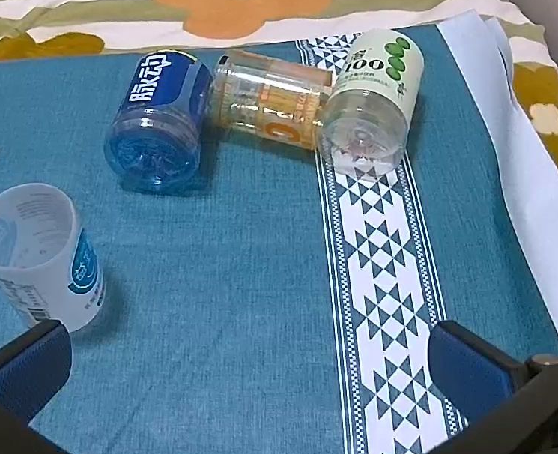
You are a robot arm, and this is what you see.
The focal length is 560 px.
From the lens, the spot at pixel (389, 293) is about 34.0 cm away.
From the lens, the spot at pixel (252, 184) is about 38.8 cm away.
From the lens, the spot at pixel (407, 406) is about 29.8 cm away.
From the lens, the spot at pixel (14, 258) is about 28.0 cm away.
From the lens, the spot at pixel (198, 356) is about 31.2 cm away.
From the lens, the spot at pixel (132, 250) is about 35.3 cm away.
